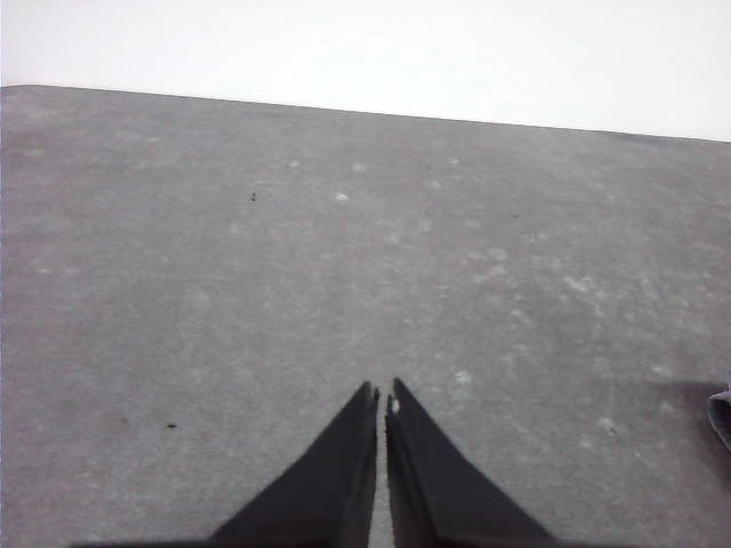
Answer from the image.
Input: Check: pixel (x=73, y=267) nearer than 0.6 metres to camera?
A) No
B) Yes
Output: B) Yes
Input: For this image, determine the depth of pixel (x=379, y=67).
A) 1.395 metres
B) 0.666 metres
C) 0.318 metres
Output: B) 0.666 metres
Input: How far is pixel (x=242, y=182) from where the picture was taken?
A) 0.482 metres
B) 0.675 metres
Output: A) 0.482 metres
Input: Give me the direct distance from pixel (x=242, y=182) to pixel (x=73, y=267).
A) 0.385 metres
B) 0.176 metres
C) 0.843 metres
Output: B) 0.176 metres
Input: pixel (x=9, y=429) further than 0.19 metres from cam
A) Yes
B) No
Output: A) Yes
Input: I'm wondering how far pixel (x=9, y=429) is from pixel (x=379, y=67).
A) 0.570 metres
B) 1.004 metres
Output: A) 0.570 metres
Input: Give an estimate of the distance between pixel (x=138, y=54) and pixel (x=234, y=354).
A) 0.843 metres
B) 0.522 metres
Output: B) 0.522 metres
